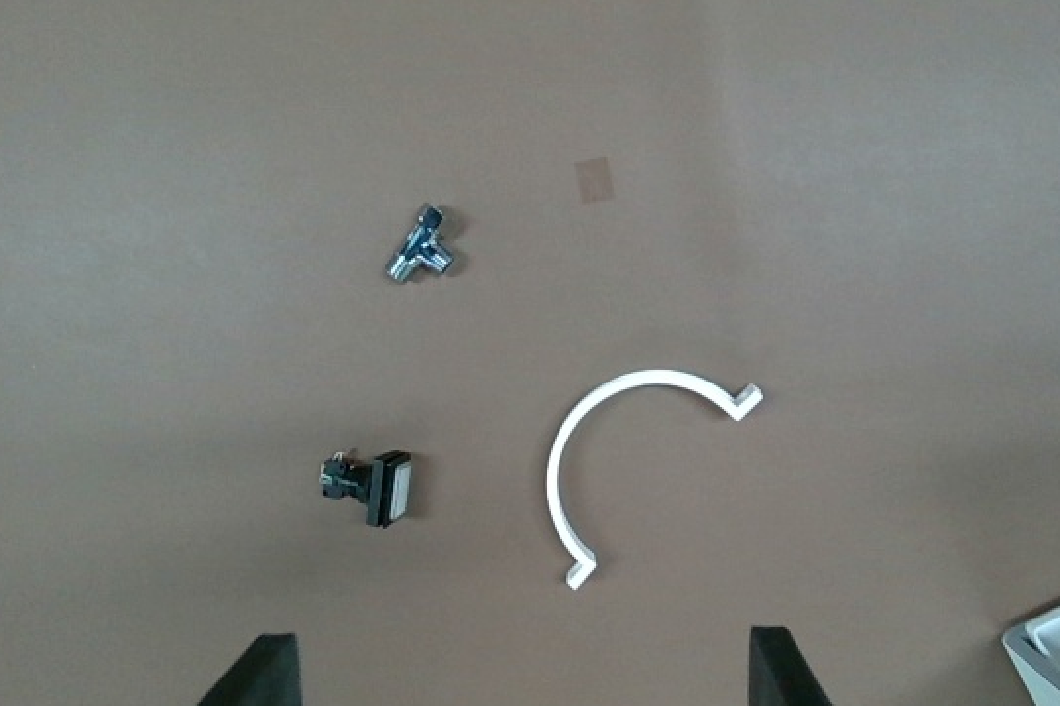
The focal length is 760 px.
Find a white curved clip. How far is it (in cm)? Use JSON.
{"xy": [738, 408], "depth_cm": 54.3}
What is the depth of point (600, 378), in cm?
56.2
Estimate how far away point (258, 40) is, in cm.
54.2
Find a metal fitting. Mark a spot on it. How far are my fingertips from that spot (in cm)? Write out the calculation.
Where the fingertips would meet: at (528, 646), depth ≈ 16.4 cm
Metal fitting: at (423, 250), depth ≈ 53.9 cm
Forward = object depth - fingertip depth = 53.9 - 16.4 = 37.5 cm
Right of the fingertips ≈ -9.8 cm
Down from the fingertips ≈ -13.9 cm
Total distance = √(forward² + right² + down²) = √(37.5² + (-9.8)² + (-13.9)²) = 41.2 cm
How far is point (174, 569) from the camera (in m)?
0.581
